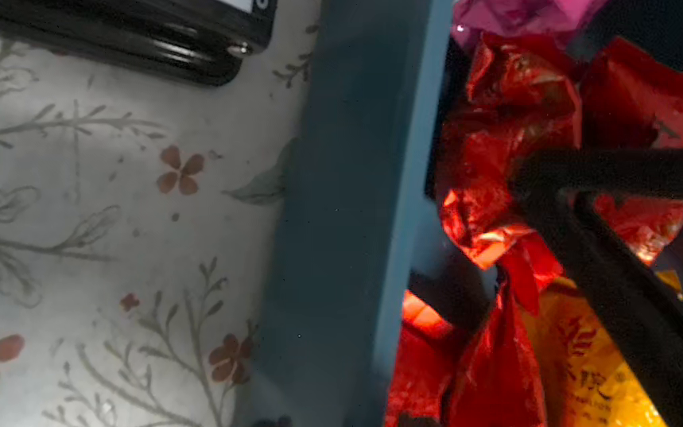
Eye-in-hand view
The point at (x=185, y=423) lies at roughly 14.4 cm from the camera.
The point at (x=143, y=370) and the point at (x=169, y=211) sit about 3.6 cm from each other.
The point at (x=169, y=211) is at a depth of 13.5 cm.
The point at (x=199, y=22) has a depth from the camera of 10.0 cm.
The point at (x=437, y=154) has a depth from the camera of 16.5 cm.
